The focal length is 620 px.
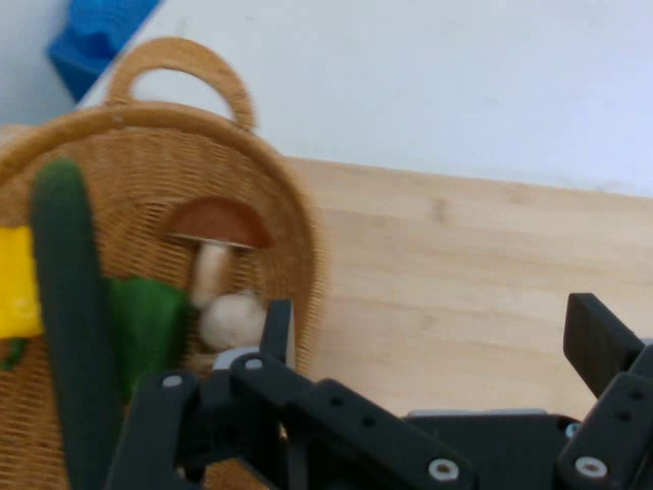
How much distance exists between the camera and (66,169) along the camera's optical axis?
0.374m

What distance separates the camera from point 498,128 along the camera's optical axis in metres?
0.514

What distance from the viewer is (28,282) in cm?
38.5

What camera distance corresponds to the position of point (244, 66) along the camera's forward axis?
0.531 meters

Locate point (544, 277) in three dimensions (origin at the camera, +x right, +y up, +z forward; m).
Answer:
(0.161, -0.024, 0.460)

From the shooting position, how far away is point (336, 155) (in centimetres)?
50.5

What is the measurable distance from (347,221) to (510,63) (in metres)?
0.212

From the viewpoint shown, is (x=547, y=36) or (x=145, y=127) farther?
(x=547, y=36)

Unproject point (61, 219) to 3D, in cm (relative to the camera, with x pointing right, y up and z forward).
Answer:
(-15.3, 1.4, 36.0)

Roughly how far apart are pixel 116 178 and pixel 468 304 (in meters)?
0.265

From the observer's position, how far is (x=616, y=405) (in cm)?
11.1

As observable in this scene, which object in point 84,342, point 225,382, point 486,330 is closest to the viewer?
point 225,382

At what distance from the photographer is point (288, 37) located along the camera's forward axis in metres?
0.541

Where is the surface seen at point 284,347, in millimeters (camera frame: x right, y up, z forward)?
(-10, -25, 150)

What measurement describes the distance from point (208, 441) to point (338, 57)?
452 millimetres

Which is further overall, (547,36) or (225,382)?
(547,36)

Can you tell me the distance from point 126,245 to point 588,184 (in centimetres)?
35.9

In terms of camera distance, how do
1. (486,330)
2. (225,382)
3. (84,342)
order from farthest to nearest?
(486,330) → (84,342) → (225,382)

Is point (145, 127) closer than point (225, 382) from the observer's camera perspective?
No

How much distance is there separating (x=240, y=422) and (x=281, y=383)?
0.046ft

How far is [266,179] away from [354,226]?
8.5cm

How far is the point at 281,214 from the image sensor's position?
416mm

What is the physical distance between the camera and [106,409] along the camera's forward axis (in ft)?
1.093
